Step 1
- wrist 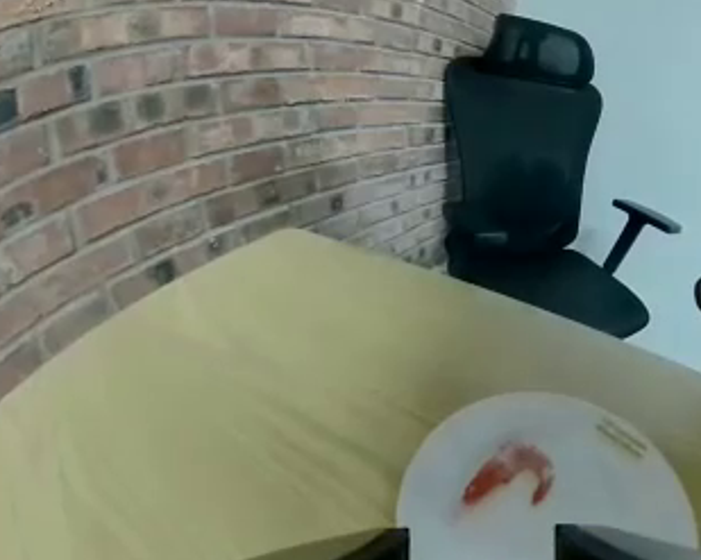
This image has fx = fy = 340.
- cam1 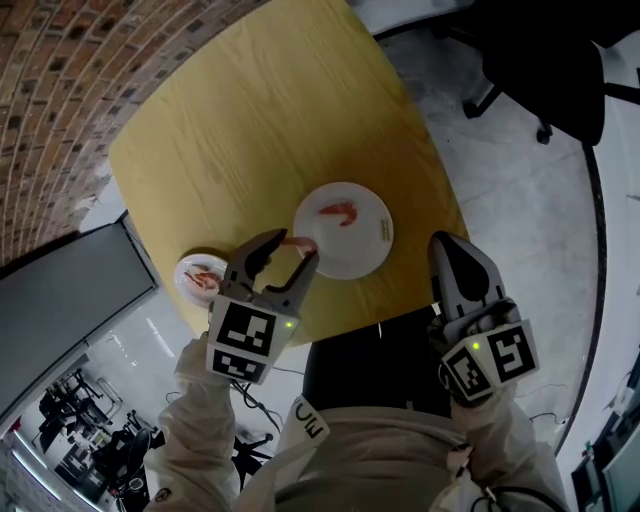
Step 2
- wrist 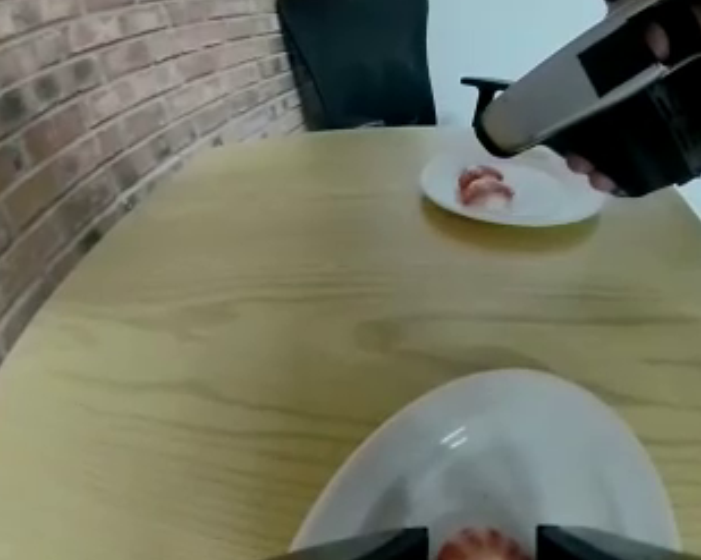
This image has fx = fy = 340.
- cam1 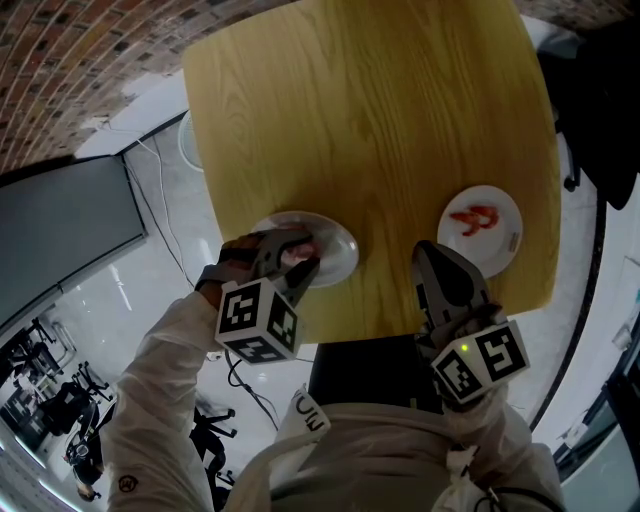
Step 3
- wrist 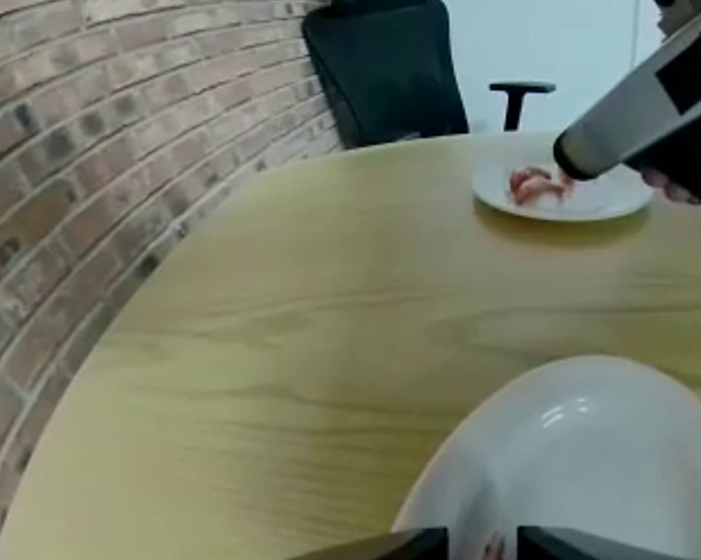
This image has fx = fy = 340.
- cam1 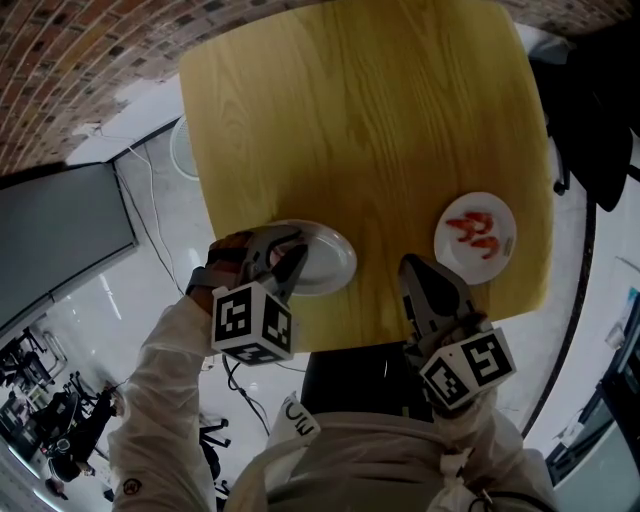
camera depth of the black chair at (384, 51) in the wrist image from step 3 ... 1092 millimeters
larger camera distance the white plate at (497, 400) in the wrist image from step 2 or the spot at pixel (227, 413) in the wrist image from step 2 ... the spot at pixel (227, 413) in the wrist image from step 2
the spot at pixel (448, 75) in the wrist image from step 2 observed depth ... 1310 millimeters
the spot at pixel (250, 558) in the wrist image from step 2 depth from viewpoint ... 111 millimeters
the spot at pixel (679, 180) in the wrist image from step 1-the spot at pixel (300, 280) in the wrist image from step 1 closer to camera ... the spot at pixel (300, 280) in the wrist image from step 1
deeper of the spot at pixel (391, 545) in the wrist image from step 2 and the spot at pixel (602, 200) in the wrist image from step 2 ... the spot at pixel (602, 200) in the wrist image from step 2
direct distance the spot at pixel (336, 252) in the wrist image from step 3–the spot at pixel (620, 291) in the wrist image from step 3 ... 209 millimeters
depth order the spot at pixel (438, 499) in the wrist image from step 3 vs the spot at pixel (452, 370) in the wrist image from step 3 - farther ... the spot at pixel (452, 370) in the wrist image from step 3
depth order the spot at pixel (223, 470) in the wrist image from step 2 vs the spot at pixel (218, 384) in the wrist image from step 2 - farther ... the spot at pixel (218, 384) in the wrist image from step 2
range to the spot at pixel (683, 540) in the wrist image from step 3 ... 55 millimeters
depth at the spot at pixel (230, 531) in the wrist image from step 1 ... 152 millimeters
